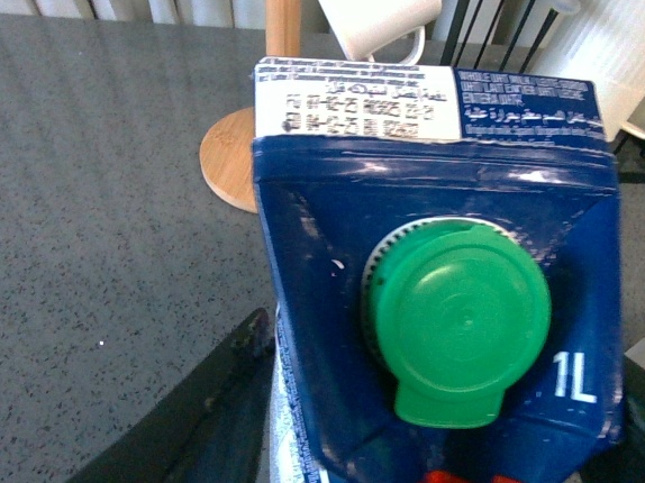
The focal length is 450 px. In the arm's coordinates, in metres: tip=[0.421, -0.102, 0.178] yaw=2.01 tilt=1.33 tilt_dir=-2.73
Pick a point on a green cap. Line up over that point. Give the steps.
Green cap: pixel (455, 320)
Spot straight below the gripper: (398, 314)
Error right in the image: about 0.001 m
Error up in the image: about -0.021 m
Image right, in the arm's axes = (cos(yaw), sin(yaw)) = (cos(2.01), sin(2.01)) = (-0.425, 0.905)
Image up, in the arm's axes = (-sin(yaw), cos(yaw)) = (-0.905, -0.425)
Move = error right * image right + error up * image up = 0.001 * (-0.425, 0.905) + (-0.021) * (-0.905, -0.425) = (0.019, 0.010) m
New position = tip + move = (0.421, -0.102) + (0.019, 0.010) = (0.440, -0.092) m
Length of the move = sqrt(0.019^2 + 0.010^2) = 0.021 m
Lined up to begin with (within 0.02 m)? 0.021 >= 0.02, so no
